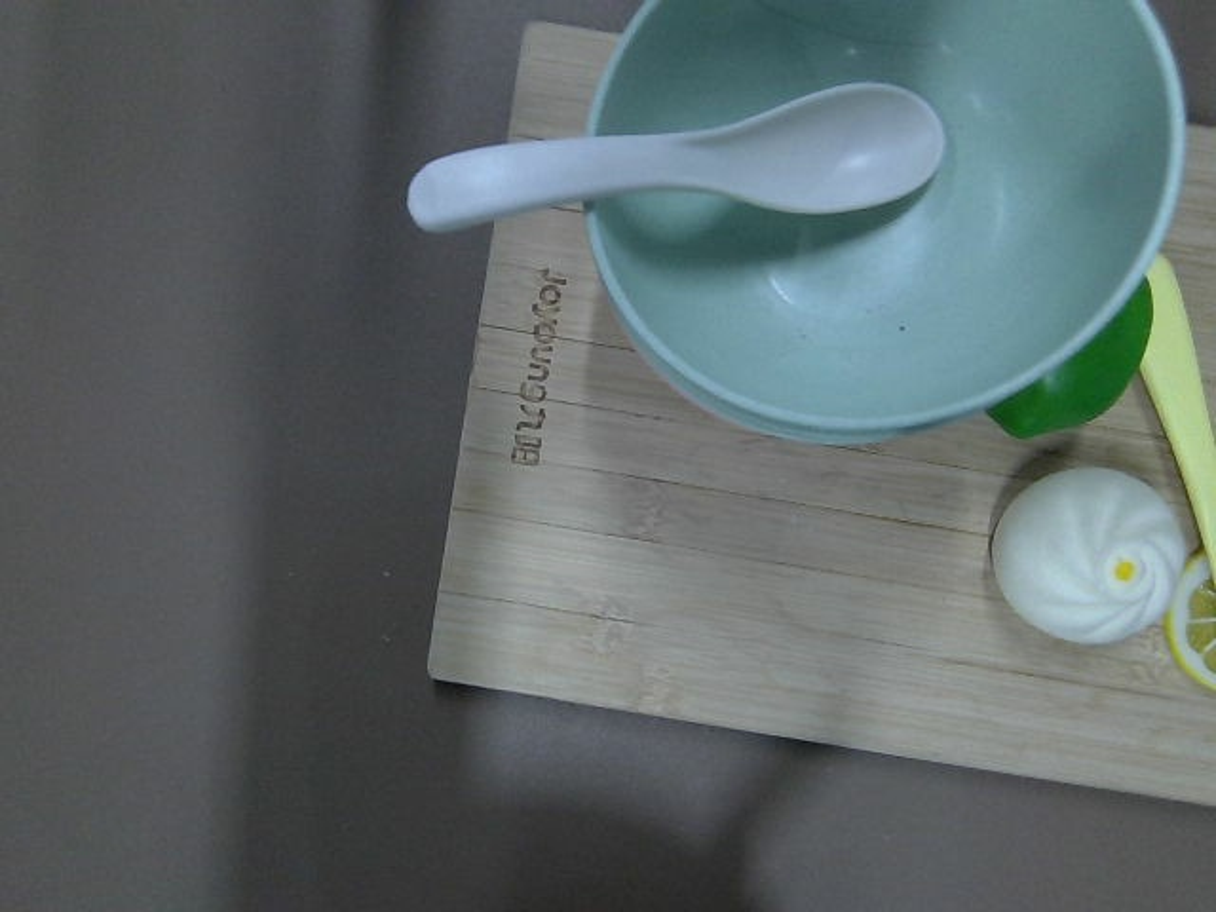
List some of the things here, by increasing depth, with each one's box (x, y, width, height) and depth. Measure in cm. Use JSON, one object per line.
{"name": "light green bowl", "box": [587, 0, 599, 443], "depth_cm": 23.6}
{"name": "white spoon", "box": [407, 82, 537, 150], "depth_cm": 25.6}
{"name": "green pepper", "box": [988, 281, 165, 158], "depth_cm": 27.5}
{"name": "yellow plastic utensil", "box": [1140, 256, 76, 310], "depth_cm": 31.1}
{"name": "wooden cutting board", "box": [429, 25, 787, 779], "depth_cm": 32.7}

